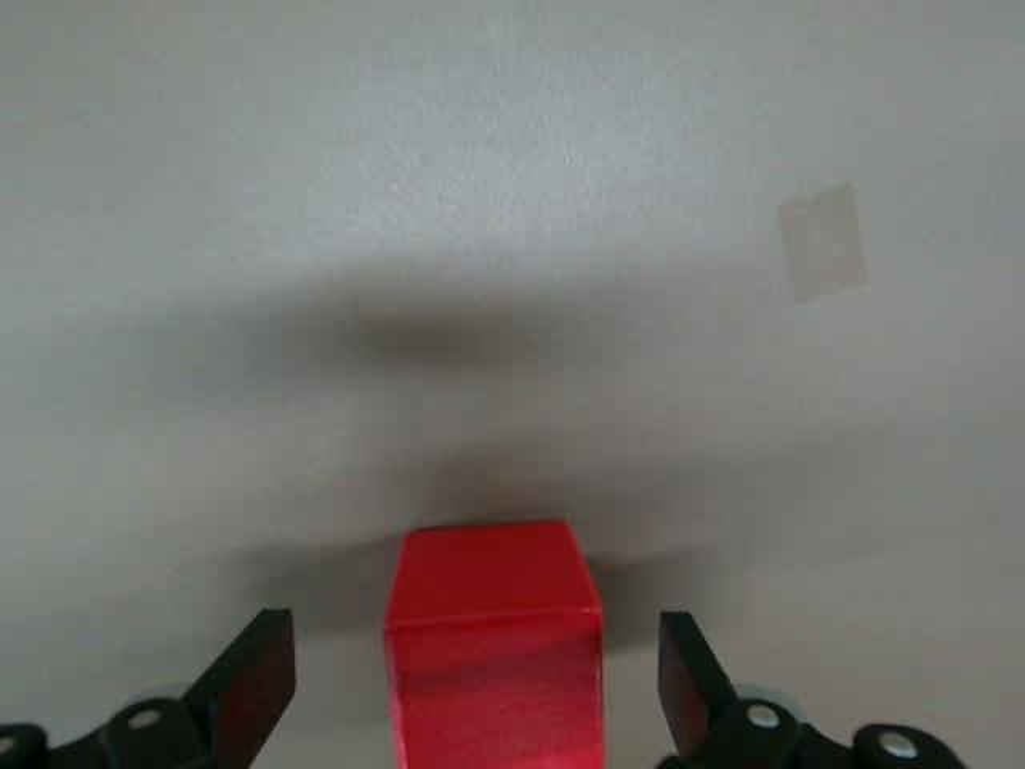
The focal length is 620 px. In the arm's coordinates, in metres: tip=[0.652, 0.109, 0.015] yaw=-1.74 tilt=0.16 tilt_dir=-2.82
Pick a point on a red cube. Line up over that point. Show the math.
Red cube: pixel (492, 640)
Going straight down, the gripper lands at: (478, 626)
Error right in the picture ≈ 0.003 m
Error up in the picture ≈ 0.013 m, ignoring height (the point only appears below the landing spot because of the viewpoint)
Picture right, in the arm's axes = (cos(yaw), sin(yaw)) = (cos(-1.74), sin(-1.74)) = (-0.168, -0.986)
Picture up, in the arm's axes = (-sin(yaw), cos(yaw)) = (0.986, -0.168)
Move = error right × picture right + error up × picture up = 0.003 × (-0.168, -0.986) + 0.013 × (0.986, -0.168) = (0.012, -0.005) m
Target = tip + move = (0.652, 0.109) + (0.012, -0.005) = (0.664, 0.104) m
Distance to move = √(0.012² + (-0.005)²) = 0.013 m
Lined up to begin with (within 0.02 m)? 0.013 < 0.02, so yes
